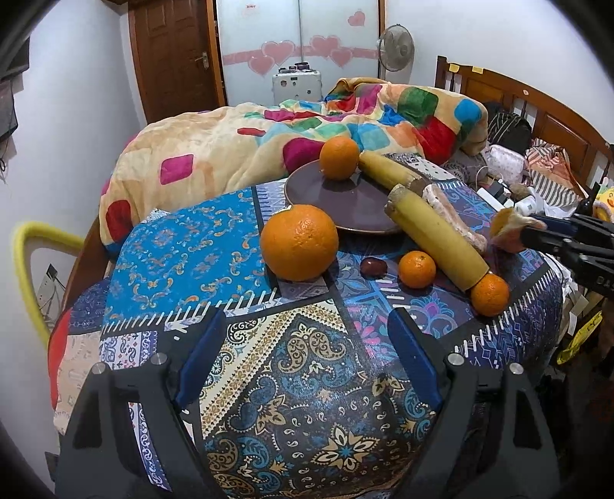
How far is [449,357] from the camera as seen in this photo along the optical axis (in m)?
0.066

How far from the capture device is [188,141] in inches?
22.06

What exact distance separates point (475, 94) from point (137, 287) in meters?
1.776

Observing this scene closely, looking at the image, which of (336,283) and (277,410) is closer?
(277,410)

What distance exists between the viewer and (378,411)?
11.8 centimetres

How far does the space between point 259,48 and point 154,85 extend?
1.260 m

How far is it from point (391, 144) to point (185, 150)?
0.548 m

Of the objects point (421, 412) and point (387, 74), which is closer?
point (421, 412)

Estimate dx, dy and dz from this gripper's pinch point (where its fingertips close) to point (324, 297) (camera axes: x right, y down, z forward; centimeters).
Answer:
(1.4, 0.6, 6.1)

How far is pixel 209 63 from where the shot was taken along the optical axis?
1.713m

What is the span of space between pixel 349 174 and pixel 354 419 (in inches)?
10.98

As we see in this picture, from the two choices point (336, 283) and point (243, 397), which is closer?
point (243, 397)

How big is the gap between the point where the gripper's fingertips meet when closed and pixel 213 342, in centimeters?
5.9

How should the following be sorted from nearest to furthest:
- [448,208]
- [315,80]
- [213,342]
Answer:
[213,342] < [448,208] < [315,80]

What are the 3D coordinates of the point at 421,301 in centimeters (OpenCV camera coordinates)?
(9.5, 4.5, 17.7)

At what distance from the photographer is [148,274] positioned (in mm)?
222

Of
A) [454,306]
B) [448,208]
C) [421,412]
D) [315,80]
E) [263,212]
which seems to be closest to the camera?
[421,412]

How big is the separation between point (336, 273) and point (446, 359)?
146 millimetres

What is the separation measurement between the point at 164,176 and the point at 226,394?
20.79 inches

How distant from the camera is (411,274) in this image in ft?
0.582

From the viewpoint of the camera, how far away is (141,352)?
6.00 inches

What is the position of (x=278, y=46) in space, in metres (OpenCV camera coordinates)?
(-0.247, -1.671, 1.421)

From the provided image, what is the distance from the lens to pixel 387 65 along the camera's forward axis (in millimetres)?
1314

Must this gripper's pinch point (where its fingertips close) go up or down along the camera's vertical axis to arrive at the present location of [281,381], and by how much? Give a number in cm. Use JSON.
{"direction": "down", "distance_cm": 5.6}

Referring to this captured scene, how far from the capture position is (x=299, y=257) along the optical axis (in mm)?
177

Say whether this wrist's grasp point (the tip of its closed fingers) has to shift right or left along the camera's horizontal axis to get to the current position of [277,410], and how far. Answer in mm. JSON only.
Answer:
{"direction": "left", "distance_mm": 19}

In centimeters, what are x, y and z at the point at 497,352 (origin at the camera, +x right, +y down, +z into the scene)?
(15.2, 8.4, 12.8)
